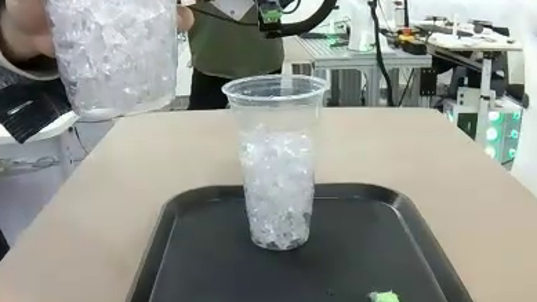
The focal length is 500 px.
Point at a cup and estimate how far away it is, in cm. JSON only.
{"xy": [276, 108], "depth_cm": 39.1}
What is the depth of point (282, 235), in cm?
44.5
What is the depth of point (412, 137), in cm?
72.4
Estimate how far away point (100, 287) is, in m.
0.417
